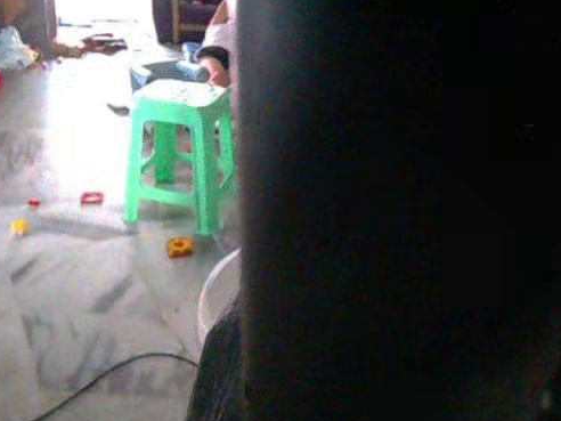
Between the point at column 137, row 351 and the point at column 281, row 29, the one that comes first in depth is the point at column 281, row 29.
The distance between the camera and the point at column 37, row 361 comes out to 39.6 in.
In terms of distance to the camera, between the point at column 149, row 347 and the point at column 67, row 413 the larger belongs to the point at column 149, row 347.
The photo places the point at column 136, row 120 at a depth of 53.0 in.
